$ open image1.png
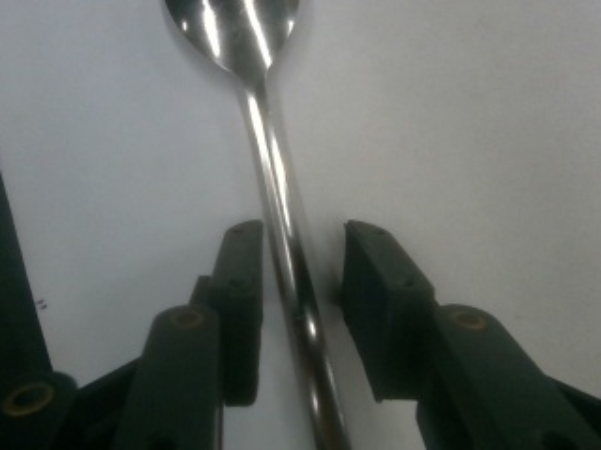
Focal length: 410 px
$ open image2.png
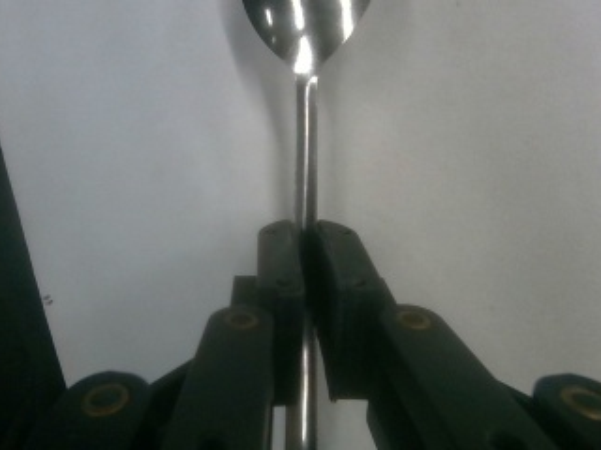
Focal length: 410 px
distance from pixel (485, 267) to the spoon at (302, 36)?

8.5 cm

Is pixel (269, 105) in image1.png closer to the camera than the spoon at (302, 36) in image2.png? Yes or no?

No

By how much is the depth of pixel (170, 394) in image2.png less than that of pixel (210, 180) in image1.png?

5.2 cm

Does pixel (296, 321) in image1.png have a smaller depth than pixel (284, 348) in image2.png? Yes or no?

No

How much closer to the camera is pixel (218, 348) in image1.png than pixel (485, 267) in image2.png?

6.5 cm

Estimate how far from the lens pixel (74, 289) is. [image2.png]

11.5 cm

